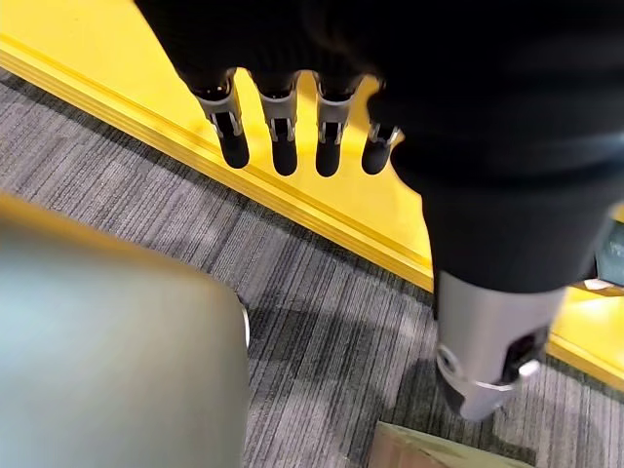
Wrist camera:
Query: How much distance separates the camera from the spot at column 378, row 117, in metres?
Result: Close to 0.06 m.
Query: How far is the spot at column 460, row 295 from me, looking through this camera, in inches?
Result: 3 in from the camera.
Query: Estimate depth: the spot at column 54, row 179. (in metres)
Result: Close to 0.41 m.
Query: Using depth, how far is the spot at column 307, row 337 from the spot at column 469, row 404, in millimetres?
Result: They're about 344 mm apart.
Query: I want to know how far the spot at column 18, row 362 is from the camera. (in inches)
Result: About 3 in.
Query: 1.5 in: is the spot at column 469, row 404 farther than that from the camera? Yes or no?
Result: Yes
